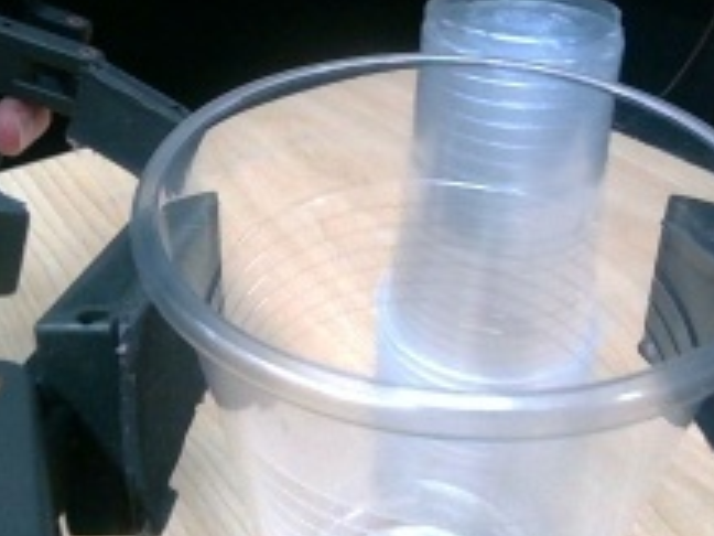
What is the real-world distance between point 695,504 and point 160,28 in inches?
36.13

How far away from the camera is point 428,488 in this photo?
0.06 metres

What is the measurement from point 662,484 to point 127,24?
89.1 centimetres

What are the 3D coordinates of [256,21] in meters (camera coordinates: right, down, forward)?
(-0.157, -0.385, 1.097)

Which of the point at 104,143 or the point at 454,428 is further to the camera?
the point at 104,143

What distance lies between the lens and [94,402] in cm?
6.3

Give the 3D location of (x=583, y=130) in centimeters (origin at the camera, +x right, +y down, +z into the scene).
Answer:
(2.9, -1.8, 9.2)

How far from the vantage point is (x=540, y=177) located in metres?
0.10

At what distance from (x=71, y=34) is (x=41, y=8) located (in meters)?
0.01

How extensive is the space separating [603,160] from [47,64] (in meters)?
0.17

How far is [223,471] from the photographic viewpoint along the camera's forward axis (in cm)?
28.9

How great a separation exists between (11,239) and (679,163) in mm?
125

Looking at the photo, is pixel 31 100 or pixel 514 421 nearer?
pixel 514 421

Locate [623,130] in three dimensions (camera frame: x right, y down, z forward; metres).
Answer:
(0.034, -0.018, 0.090)

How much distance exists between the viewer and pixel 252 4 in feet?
3.54

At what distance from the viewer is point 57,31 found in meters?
0.21

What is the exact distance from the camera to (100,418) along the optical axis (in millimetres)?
64

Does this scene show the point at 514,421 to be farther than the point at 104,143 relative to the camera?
No

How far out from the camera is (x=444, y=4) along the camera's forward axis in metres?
0.18

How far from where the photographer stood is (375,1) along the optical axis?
4.169 feet
